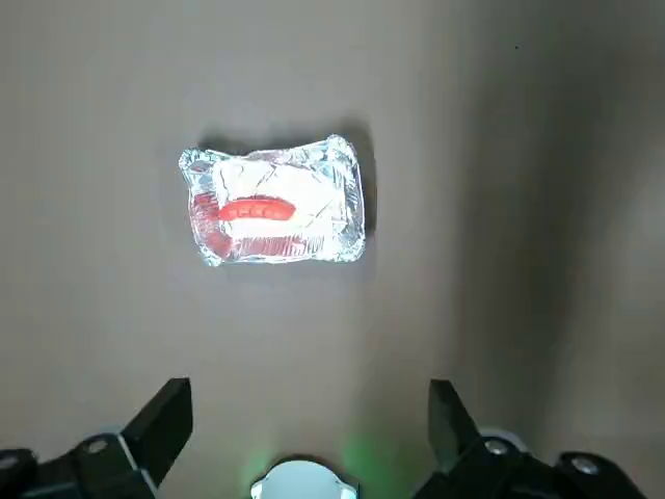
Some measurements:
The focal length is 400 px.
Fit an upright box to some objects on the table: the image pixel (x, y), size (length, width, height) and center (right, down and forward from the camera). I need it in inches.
aluminum foil tray: [299, 203], [8.6, 6.0, 1.9], [-2.8, -2.4, 20.9] in

